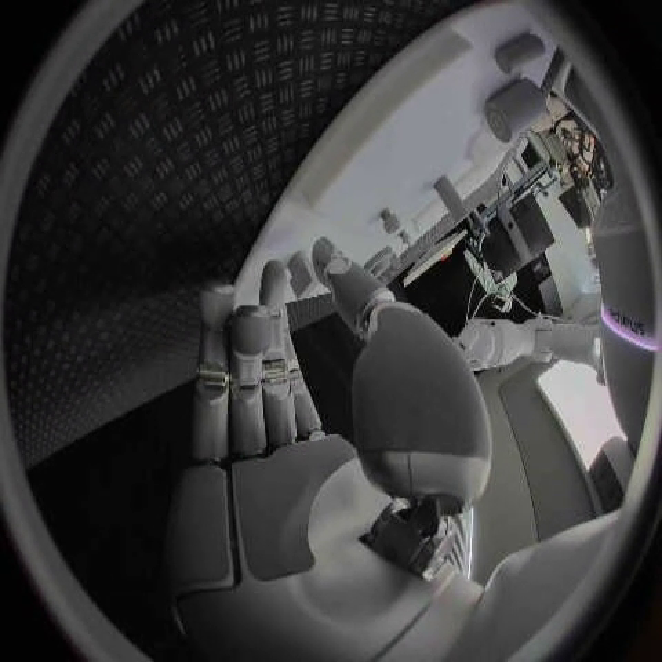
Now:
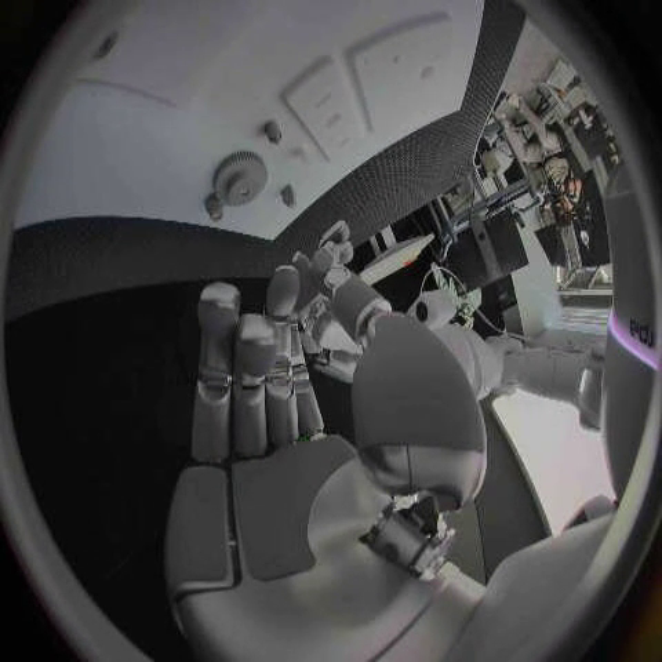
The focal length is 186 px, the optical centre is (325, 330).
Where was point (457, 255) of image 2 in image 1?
[490, 246]
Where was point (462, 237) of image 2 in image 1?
[493, 229]
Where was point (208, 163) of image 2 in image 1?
[367, 257]
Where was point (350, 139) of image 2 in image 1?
[433, 219]
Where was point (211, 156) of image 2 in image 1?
[370, 253]
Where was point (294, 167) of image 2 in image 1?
[401, 243]
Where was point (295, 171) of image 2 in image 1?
[400, 244]
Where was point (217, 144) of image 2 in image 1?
[376, 247]
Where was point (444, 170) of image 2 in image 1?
[479, 197]
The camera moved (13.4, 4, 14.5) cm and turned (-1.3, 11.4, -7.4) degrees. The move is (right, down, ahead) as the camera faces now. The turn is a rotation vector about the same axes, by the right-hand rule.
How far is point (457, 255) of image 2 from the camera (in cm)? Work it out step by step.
In image 1: (490, 246)
Lens distortion: too large to triangulate
Depth ≈ 104.6 cm
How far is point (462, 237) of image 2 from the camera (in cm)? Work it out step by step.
In image 1: (493, 229)
Lens distortion: too large to triangulate
Depth ≈ 99.9 cm
